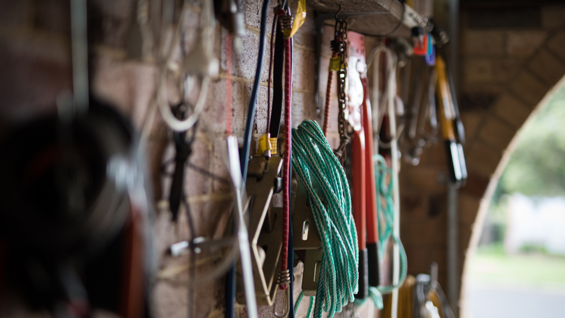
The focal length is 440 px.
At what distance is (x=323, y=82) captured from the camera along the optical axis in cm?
132

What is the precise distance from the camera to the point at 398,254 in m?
1.75

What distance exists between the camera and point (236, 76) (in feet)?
2.86

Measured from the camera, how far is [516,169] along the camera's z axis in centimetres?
578

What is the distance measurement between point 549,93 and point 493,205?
4.60 metres

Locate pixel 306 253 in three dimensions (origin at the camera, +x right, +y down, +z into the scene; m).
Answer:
(0.06, 0.22, 1.03)

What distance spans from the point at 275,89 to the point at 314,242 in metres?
0.34

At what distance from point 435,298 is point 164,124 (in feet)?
5.30

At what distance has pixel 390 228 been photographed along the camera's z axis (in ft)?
5.03

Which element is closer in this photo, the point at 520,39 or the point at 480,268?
the point at 520,39

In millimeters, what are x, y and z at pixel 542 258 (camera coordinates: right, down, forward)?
(3835, 1464, 6449)

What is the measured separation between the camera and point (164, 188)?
70 centimetres

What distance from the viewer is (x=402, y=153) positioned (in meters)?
2.27

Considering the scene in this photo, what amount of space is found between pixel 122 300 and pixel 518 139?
2.29m

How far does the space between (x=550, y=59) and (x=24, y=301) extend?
2.41 metres

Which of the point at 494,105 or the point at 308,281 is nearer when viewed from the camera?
the point at 308,281

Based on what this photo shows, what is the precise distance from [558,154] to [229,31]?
19.4ft

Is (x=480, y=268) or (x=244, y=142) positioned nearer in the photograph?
(x=244, y=142)

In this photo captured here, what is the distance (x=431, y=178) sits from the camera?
2389 mm

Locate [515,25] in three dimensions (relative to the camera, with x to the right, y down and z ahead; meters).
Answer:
(1.18, -0.67, 2.21)

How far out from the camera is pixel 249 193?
84 centimetres

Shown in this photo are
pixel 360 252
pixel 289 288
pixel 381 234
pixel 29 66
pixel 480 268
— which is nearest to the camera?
pixel 29 66

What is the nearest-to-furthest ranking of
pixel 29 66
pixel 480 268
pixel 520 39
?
pixel 29 66, pixel 520 39, pixel 480 268
